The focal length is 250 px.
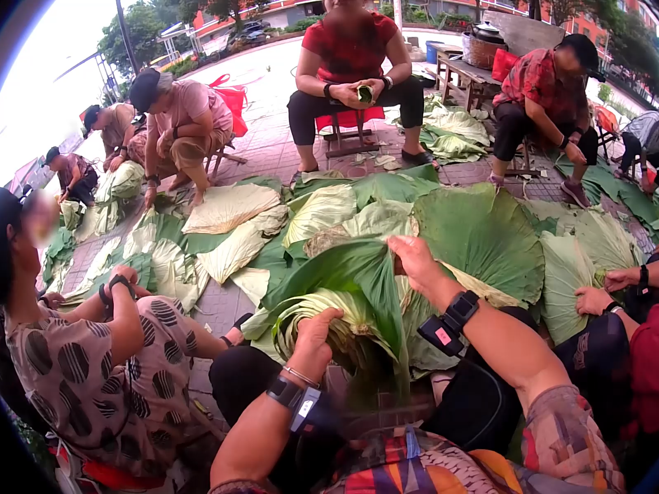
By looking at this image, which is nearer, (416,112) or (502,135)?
(502,135)

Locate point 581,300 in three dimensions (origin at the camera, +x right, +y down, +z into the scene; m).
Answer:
(0.688, 0.153, 0.420)

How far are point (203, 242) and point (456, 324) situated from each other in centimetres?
110.9

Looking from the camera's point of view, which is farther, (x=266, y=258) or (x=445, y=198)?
(x=266, y=258)

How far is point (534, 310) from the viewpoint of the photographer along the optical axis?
629 millimetres

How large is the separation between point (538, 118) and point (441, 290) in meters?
0.982

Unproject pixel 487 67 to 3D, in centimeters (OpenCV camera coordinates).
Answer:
(109.4, -130.3, 119.6)

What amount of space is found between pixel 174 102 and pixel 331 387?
53.43 inches

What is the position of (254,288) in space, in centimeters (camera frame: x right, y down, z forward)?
(-28.2, 15.5, 91.6)

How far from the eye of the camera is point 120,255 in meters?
1.149

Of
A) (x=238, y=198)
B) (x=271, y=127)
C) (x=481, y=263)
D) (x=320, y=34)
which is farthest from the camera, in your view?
(x=271, y=127)

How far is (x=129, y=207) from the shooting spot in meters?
1.456

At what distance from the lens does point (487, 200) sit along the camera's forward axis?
2.092ft

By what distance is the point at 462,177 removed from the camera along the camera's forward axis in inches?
43.55

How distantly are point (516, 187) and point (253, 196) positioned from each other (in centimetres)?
134.9

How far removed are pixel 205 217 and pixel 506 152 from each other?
4.587ft

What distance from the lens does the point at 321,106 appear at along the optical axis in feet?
2.992

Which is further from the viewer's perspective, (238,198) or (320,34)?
(238,198)

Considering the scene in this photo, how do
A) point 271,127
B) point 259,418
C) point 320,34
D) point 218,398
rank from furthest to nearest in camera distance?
point 271,127 > point 320,34 > point 218,398 > point 259,418

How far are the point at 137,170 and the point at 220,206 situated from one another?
0.828m

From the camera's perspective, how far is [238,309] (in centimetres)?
89.1

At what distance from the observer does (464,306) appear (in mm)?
305

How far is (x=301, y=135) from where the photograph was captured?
1.063 m
